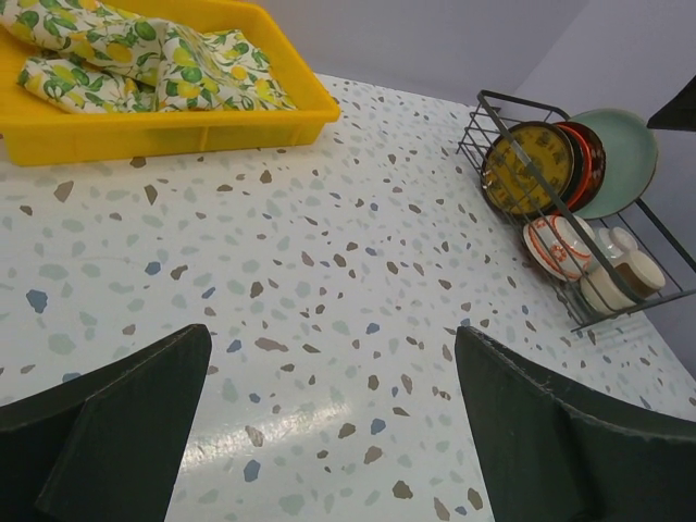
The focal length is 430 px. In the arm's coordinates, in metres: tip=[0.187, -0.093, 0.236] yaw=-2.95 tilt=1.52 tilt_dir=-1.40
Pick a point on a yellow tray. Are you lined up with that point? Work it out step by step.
Yellow tray: pixel (41, 135)
Spot straight below the gripper: (214, 475)
Gap right in the image ~ -0.203 m
Gap up in the image ~ 0.243 m
Image right, in the arm's axes = (cos(yaw), sin(yaw)) = (cos(-2.95), sin(-2.95)) = (-0.982, -0.190)
Image up, in the arm's axes = (-sin(yaw), cos(yaw)) = (0.190, -0.982)
Move = gap right * image right + gap up * image up = -0.203 * (-0.982, -0.190) + 0.243 * (0.190, -0.982) = (0.246, -0.200) m
Target = tip + move = (0.187, -0.093) + (0.246, -0.200) = (0.433, -0.293) m
Distance to move = sqrt(0.246**2 + (-0.200)**2) = 0.317 m
Lined up (within 0.02 m)? 0.317 >= 0.02, so no
